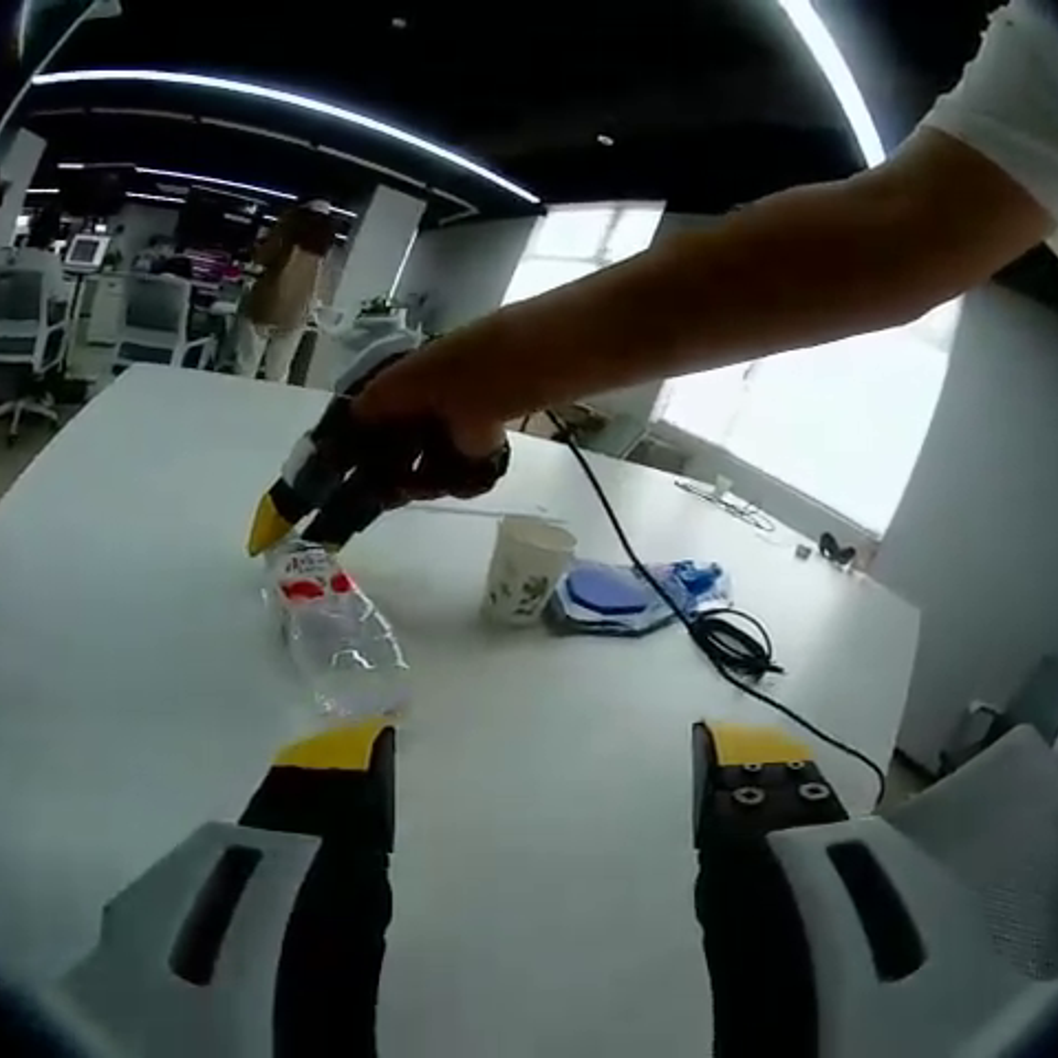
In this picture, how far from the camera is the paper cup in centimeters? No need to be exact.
36 cm
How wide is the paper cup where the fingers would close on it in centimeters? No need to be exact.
6 cm
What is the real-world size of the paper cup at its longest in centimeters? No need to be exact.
9 cm
